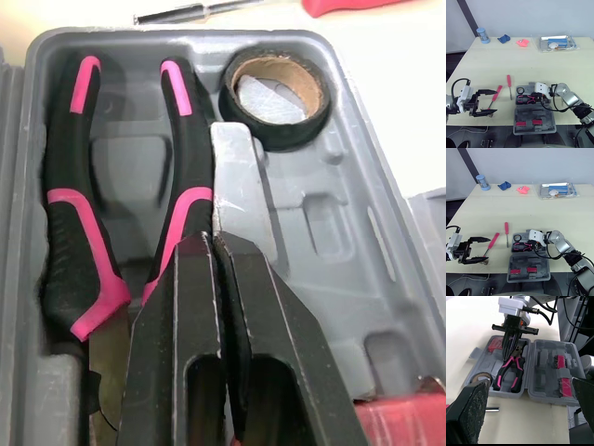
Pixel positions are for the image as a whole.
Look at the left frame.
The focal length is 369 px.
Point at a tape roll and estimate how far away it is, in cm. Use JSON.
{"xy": [279, 135], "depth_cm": 12.3}
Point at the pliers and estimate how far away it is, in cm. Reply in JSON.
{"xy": [77, 214], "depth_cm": 10.2}
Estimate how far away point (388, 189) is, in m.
0.113
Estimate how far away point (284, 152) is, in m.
0.127
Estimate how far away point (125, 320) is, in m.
0.096
